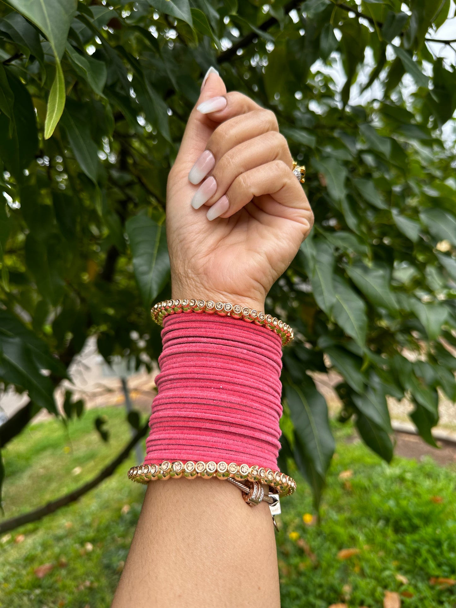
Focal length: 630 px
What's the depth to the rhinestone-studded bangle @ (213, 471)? The depth is 10.8 in.
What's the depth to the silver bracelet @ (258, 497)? The depth is 11.2 in.
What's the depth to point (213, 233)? The depth is 13.1 in.
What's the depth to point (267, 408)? The depth is 11.9 in.
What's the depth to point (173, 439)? The depth is 11.3 in.
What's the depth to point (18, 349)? The depth is 14.3 in.
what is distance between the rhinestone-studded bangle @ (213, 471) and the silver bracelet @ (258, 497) Roughly 1.0 in.
